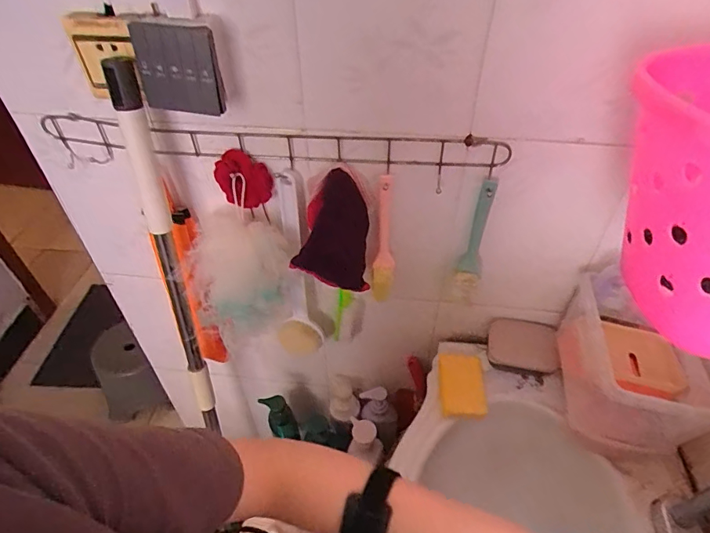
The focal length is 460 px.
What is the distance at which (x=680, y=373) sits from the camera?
62.8 centimetres

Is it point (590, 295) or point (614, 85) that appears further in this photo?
point (590, 295)

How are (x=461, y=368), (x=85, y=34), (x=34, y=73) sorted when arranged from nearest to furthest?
(x=85, y=34), (x=34, y=73), (x=461, y=368)

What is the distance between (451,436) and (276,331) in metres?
0.332

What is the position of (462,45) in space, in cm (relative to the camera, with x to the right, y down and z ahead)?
(11.0, -22.6, 47.1)

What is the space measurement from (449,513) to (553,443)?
413 millimetres

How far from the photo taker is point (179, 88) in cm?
51.4

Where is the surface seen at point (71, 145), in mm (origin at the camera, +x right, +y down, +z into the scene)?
(-392, -168, 637)

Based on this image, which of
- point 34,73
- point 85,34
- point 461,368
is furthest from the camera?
point 461,368

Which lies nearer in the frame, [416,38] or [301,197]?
[416,38]

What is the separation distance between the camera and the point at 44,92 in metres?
0.588

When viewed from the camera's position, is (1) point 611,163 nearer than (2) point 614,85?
No

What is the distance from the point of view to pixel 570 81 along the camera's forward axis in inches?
19.44

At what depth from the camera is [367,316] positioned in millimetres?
808

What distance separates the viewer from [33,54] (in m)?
0.561

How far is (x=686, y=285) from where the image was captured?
1.054 ft

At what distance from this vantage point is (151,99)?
550 millimetres

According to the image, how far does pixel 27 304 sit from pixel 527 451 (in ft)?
5.722

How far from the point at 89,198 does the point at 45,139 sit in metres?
0.100

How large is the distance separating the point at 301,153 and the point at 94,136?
28.8cm

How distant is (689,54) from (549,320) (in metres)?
0.468

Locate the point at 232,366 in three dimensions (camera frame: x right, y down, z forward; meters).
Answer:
(-0.259, 0.211, 0.971)

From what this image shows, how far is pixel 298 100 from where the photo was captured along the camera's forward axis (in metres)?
0.540
